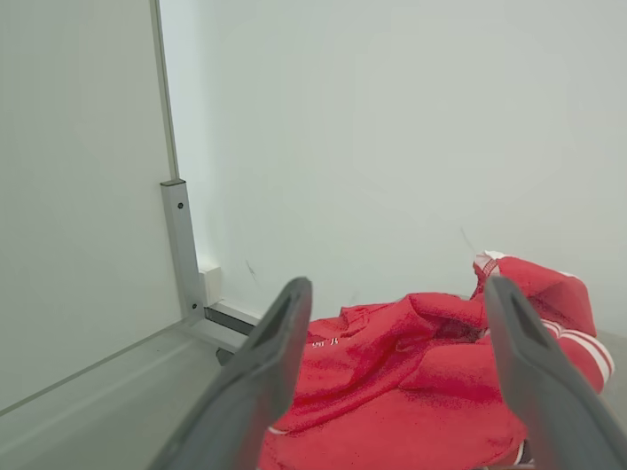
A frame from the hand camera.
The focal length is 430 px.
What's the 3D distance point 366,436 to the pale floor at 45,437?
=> It's about 77.1 cm.
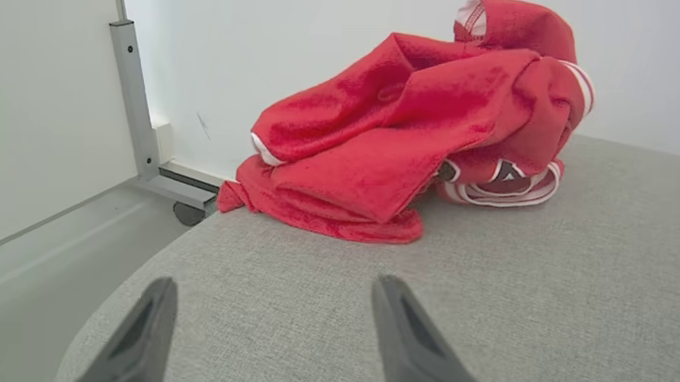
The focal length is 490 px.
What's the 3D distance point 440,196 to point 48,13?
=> It's about 73.9 cm.
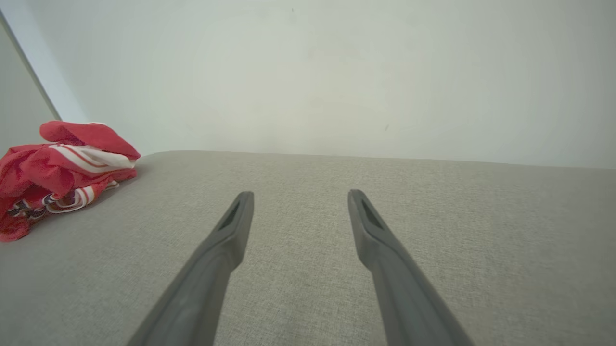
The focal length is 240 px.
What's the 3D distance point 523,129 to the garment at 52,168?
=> It's about 76.7 cm.
